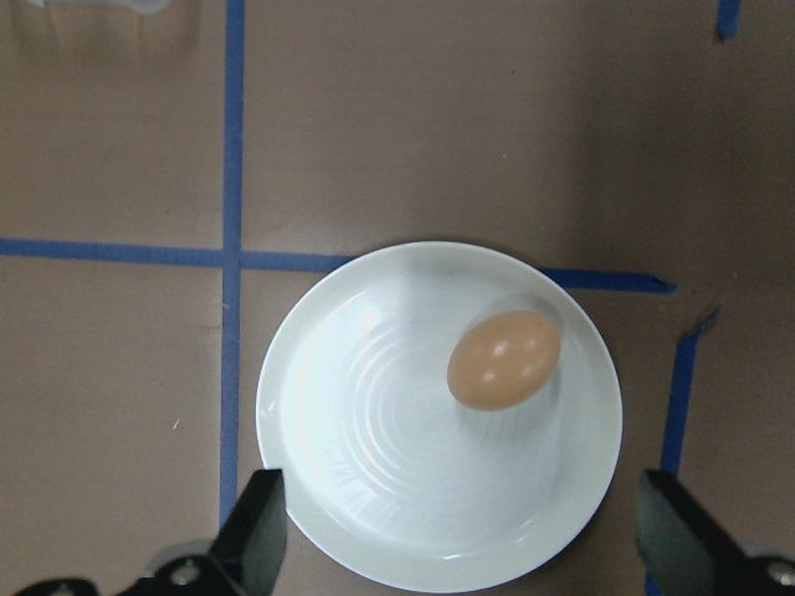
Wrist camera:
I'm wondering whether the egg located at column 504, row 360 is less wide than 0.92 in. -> no
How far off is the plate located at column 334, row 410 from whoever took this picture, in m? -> about 0.303 m
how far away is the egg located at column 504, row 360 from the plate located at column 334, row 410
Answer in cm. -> about 9.3 cm
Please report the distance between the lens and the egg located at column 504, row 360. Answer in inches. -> about 11.1 in
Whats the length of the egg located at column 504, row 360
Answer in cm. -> about 6.2 cm
